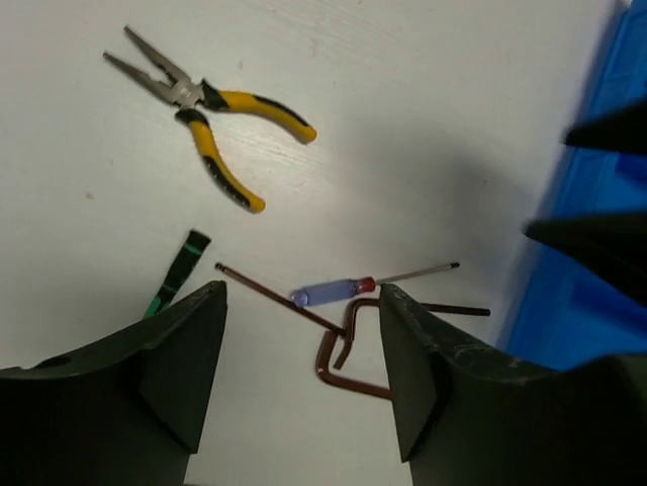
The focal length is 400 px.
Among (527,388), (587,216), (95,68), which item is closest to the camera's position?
(527,388)

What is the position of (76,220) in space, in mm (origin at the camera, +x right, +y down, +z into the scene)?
(-176, -20, 290)

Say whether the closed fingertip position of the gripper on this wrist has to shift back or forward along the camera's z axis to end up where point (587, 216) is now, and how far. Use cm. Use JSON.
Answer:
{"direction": "forward", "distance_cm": 7.4}

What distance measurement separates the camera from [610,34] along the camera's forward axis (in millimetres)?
428

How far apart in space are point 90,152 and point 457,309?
13.79 inches

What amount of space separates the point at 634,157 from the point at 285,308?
40.0cm

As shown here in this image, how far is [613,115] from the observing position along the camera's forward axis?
10.13 inches

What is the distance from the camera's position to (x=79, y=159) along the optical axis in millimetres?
287

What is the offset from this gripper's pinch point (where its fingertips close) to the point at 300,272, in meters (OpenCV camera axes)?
(-0.008, 0.006, 0.196)

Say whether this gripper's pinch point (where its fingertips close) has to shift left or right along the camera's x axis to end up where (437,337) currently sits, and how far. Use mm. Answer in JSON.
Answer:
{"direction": "right", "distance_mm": 33}

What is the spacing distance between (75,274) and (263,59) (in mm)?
221

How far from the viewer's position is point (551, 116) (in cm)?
41.3

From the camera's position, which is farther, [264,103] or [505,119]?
[505,119]

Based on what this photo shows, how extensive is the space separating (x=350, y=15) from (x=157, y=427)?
350 mm

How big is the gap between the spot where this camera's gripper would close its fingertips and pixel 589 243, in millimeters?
181

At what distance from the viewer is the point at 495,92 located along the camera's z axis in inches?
15.32

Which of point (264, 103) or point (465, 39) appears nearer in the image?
point (264, 103)

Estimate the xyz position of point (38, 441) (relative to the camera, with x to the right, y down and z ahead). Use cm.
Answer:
(-4.0, 2.8, 5.6)

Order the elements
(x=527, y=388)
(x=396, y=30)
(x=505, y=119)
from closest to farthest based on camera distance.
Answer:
1. (x=527, y=388)
2. (x=396, y=30)
3. (x=505, y=119)

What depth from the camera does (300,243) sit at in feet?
1.126

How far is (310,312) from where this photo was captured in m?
0.349

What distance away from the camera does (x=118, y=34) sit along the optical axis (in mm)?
287

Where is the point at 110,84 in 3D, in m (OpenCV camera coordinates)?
(-0.150, -0.119, 0.288)

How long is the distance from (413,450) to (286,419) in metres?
0.280

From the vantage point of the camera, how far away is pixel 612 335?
1.542ft

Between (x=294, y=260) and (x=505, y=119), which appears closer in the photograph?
(x=294, y=260)

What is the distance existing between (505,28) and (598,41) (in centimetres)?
12.5
